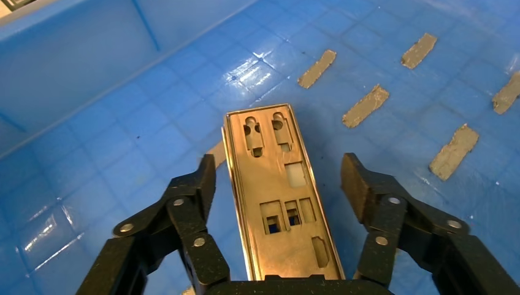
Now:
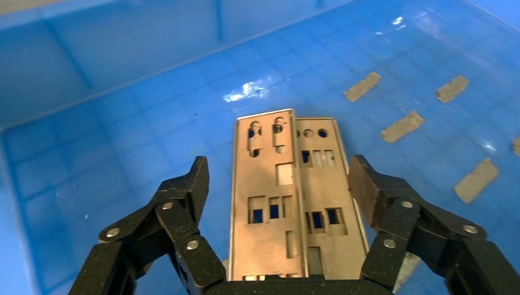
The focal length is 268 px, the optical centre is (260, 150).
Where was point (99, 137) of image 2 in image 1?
[38, 183]
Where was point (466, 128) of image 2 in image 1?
[438, 93]
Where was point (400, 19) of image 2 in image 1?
out of view
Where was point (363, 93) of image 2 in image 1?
[318, 76]
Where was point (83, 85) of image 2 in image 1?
[12, 129]
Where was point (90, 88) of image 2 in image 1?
[22, 131]
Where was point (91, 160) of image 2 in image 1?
[31, 209]
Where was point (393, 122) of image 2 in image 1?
[355, 102]
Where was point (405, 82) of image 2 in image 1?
[365, 54]
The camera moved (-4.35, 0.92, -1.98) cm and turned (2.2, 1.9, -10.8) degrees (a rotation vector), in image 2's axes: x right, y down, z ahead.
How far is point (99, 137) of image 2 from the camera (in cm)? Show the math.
Match in image 1: (38, 183)
Lens distortion: small
Corrected for the turn = (38, 183) rotated by (-2.2, -1.9, 10.8) degrees = (19, 150)
Disparity in x = 19 − 99 = -80 px
Pixels from centre = 19 − 260 = -241 px
Depth = (focal length × move right − pixels from centre × move ahead) ÷ disparity = (268 × (-4.35) − (-241) × (-1.98)) ÷ (-80) = (-1165.8 − 477.18) ÷ (-80) = -1642.98 ÷ (-80) = 20.5 cm
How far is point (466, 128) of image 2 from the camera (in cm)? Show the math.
Match in image 1: (438, 93)
Lens distortion: small
Corrected for the turn = (438, 93) rotated by (-2.2, -1.9, 10.8) degrees = (431, 137)
Disparity in x = 431 − 466 = -35 px
Pixels from centre = 431 − 260 = 171 px
Depth = (focal length × move right − pixels from centre × move ahead) ÷ disparity = (268 × (-4.35) − 171 × (-1.98)) ÷ (-35) = (-1165.8 − (-338.58)) ÷ (-35) = -827.22 ÷ (-35) = 23.6 cm
